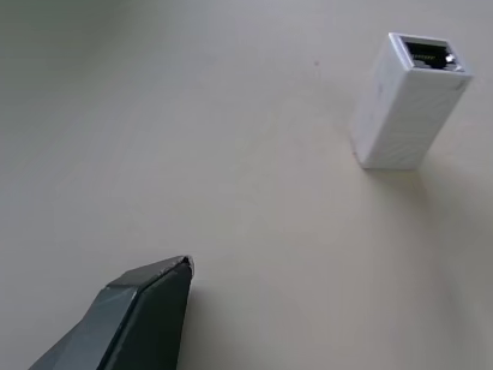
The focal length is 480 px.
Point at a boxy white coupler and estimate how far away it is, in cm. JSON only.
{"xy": [420, 78], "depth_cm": 11.2}
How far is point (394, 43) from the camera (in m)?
0.116
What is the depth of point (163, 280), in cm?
8.3
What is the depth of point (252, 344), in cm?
9.8
